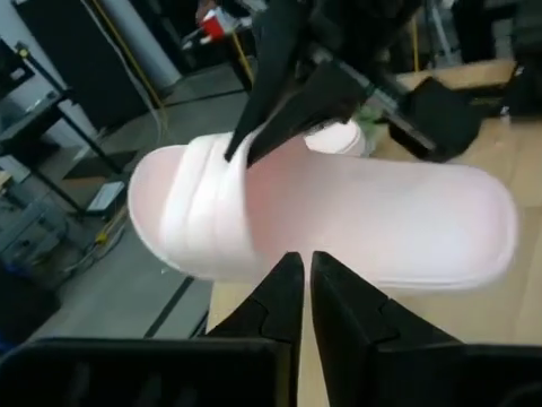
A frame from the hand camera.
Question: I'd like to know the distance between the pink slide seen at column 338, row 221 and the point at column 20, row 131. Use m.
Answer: It comes to 3.018m.

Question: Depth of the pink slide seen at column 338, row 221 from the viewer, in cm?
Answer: Close to 21.6cm.

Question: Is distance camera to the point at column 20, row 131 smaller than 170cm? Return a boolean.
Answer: false

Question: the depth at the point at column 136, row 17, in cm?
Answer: Looks like 380.6cm.

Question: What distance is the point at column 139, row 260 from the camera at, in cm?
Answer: About 247.3cm from the camera.

